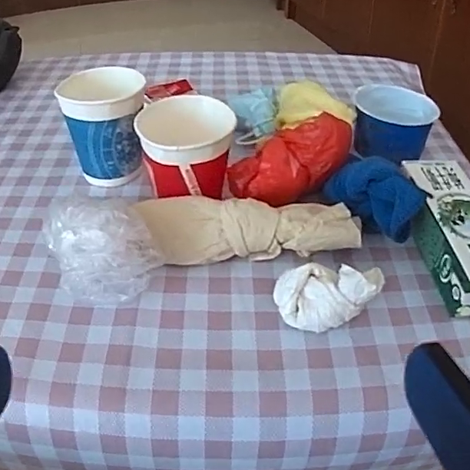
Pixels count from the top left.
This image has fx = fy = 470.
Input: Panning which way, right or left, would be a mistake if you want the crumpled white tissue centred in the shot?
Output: left
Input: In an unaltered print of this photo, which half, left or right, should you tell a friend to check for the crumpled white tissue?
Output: right
